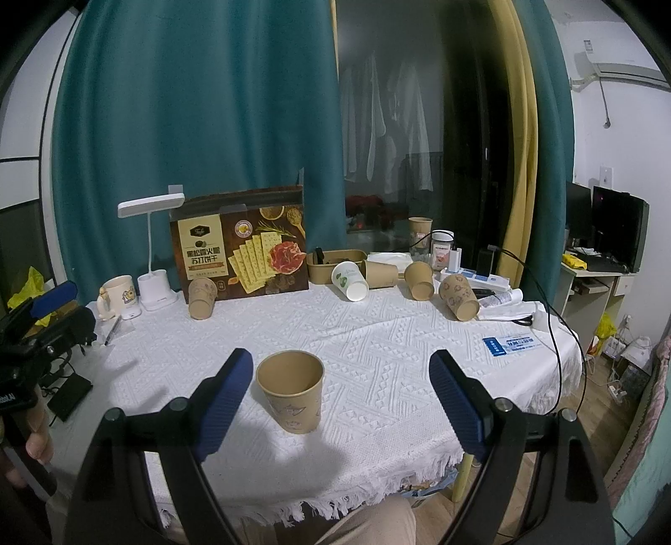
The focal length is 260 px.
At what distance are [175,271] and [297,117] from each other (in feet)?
1.847

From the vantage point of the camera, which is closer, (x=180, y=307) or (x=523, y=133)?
(x=180, y=307)

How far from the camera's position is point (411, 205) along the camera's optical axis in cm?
149.3

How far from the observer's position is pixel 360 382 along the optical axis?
13.90 inches

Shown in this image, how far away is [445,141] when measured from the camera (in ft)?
3.790

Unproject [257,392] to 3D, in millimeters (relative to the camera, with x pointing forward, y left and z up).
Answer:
(332, 118, -160)

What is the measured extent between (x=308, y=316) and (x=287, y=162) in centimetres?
41.8

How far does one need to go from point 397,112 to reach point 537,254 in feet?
3.615

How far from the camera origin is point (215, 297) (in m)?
0.577

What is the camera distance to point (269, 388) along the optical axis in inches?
10.51

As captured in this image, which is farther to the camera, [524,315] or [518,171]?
[518,171]

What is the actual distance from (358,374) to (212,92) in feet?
2.453

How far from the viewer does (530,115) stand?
2.110 feet

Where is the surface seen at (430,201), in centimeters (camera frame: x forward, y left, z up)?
(136.0, -52.0, 45.8)

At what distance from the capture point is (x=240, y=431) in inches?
10.43

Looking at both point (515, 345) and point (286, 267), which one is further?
point (286, 267)

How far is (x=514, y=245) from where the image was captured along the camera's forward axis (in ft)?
2.887
